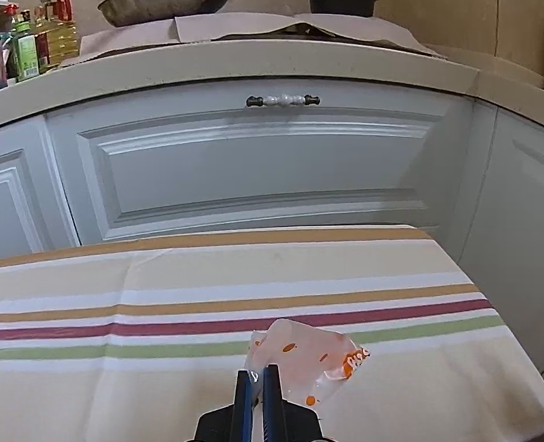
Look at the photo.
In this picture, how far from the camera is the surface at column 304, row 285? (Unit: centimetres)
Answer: 26.6
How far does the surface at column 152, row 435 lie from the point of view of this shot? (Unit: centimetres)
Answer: 15.1
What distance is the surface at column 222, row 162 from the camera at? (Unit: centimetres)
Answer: 60.2
